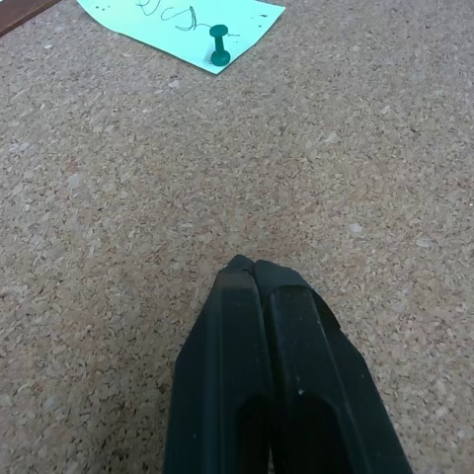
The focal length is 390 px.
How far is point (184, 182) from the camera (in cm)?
12.6
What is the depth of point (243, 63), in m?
0.155
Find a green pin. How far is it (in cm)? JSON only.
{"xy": [219, 58], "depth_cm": 15.4}
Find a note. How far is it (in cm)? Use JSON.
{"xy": [172, 25], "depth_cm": 16.8}
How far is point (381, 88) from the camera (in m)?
0.147
